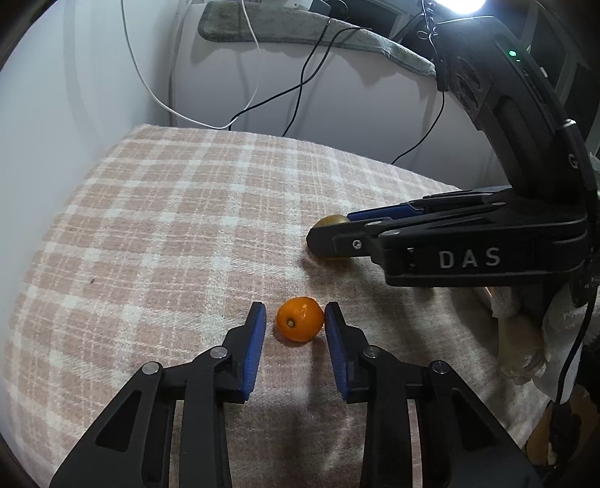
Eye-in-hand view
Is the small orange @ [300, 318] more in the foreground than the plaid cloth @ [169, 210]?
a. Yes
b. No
a
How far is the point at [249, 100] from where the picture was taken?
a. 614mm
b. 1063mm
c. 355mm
c
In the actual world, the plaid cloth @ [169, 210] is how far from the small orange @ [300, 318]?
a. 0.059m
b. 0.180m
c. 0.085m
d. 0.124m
d
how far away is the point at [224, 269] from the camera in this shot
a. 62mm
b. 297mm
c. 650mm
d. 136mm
d
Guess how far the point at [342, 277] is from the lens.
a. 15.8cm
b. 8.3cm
a
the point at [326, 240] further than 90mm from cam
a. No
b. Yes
b
